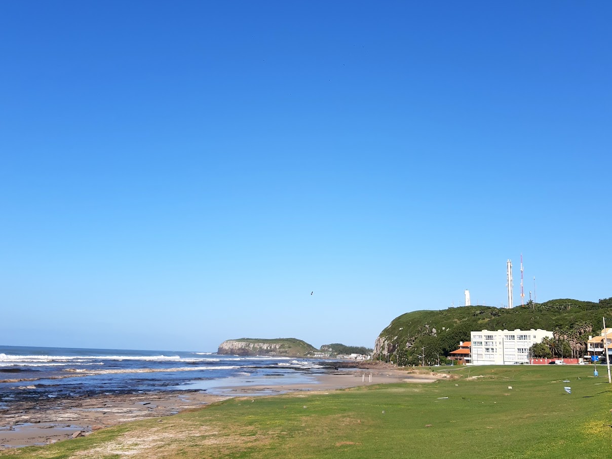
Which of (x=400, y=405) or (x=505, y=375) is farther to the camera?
(x=505, y=375)

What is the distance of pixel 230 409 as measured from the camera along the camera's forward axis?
140 feet

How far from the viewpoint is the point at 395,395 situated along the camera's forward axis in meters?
49.6

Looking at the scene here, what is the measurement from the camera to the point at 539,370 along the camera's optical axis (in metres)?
76.7

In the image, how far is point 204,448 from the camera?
85.6 feet

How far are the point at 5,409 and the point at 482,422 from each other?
41.7 m

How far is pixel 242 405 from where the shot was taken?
148 feet

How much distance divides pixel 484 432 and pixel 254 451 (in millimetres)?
10295

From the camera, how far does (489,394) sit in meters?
47.0

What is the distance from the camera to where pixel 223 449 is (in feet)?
83.9

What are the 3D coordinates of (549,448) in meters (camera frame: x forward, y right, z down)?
(18.62, 8.11, 7.29)

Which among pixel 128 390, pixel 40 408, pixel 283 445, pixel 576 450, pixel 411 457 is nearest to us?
pixel 576 450

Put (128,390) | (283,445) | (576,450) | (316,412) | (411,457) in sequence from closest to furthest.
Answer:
(576,450), (411,457), (283,445), (316,412), (128,390)

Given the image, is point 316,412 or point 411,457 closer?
point 411,457

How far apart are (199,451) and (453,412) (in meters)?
16.9

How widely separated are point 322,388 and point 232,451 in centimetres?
5177

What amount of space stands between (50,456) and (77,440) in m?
4.48

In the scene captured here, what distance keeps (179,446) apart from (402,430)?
435 inches

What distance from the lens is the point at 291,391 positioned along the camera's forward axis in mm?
66427

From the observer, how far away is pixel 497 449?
20.4 metres

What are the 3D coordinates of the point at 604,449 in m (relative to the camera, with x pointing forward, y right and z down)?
(16.91, 9.00, 6.64)

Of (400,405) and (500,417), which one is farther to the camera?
(400,405)

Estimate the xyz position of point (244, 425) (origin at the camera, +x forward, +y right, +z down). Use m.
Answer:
(32.30, -3.58, 11.40)
